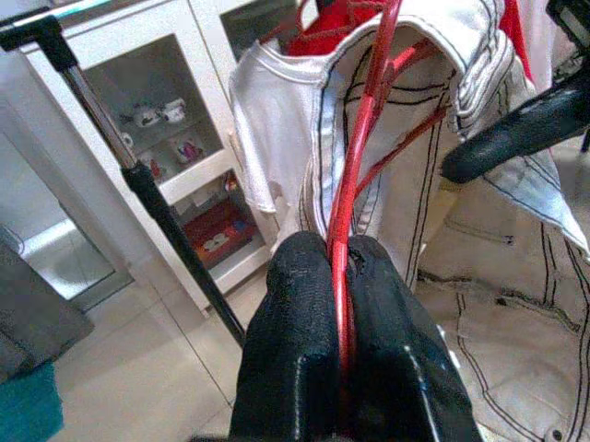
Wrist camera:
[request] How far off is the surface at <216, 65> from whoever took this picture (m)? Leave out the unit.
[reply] 0.93
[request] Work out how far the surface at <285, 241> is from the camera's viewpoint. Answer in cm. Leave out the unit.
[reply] 9
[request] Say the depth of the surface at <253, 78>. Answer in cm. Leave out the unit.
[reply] 59
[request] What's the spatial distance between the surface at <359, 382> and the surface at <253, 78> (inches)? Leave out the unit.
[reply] 23
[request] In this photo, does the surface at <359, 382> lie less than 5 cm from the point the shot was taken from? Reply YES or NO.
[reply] NO
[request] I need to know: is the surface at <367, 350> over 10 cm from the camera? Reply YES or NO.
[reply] NO
